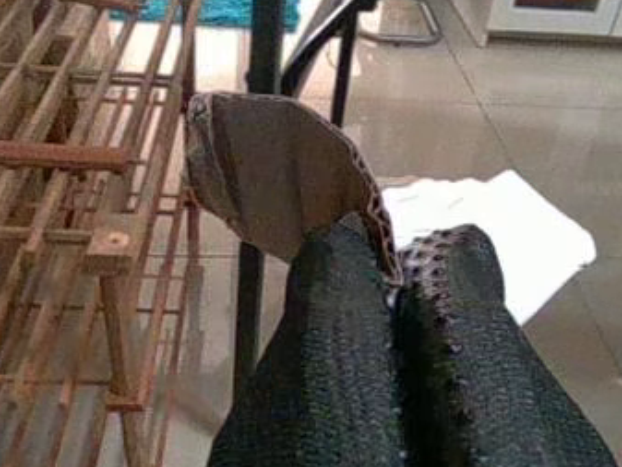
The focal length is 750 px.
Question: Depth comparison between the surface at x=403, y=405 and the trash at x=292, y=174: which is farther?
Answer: The trash at x=292, y=174.

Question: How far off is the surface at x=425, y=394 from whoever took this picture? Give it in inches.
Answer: 2.5 inches.

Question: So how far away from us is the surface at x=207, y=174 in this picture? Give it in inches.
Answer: 5.3 inches.

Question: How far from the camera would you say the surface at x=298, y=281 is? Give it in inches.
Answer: 3.1 inches.

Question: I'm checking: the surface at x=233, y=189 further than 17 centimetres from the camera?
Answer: Nope.

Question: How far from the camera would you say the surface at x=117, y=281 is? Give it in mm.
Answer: 607 millimetres.

